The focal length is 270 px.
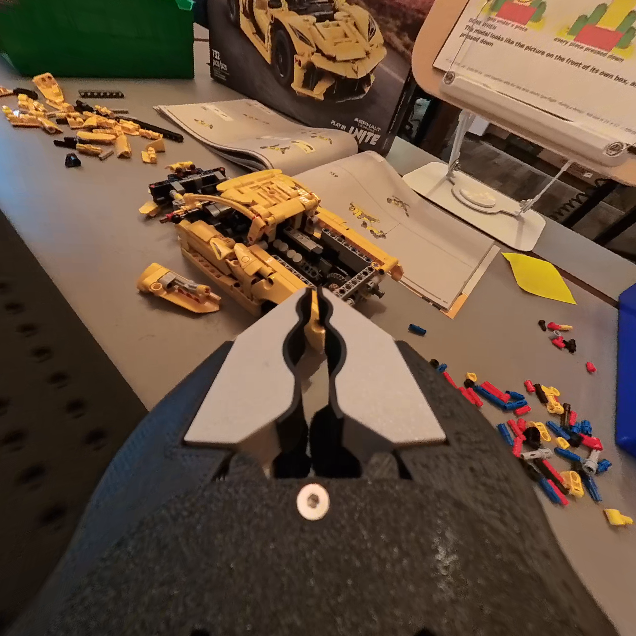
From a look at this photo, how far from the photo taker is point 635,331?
28.7 cm

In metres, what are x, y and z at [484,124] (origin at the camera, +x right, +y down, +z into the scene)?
(1.882, -2.185, 3.011)

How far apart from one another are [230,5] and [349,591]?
709mm

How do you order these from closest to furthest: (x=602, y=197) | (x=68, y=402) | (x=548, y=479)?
(x=68, y=402) → (x=548, y=479) → (x=602, y=197)

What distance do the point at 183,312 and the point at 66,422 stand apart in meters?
0.098

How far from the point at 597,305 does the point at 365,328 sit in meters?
0.414

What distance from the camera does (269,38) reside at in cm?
44.4

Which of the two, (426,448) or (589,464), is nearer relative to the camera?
(426,448)

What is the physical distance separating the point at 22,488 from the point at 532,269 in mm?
498

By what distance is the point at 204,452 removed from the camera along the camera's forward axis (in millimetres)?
62

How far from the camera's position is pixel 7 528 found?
107 mm

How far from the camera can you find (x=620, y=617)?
15.2 centimetres

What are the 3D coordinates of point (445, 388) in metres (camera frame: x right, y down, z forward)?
(0.037, 0.020, 0.078)

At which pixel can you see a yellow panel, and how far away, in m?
(315, 332), 0.178 m

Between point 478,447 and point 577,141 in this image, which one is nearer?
point 478,447

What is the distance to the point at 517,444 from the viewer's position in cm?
19.8

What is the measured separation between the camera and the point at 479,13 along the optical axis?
30.5 centimetres

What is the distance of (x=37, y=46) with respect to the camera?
370 mm
